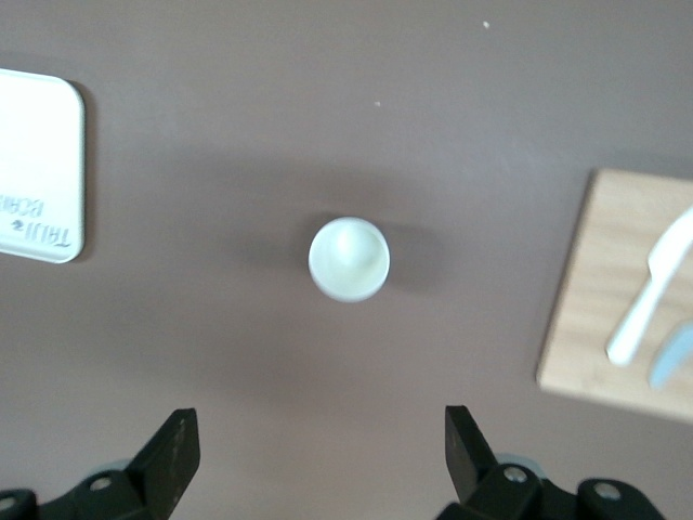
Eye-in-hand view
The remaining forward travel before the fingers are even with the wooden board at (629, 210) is 25.1cm.
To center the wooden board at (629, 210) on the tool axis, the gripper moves 28.8cm to the right and 8.1cm up.
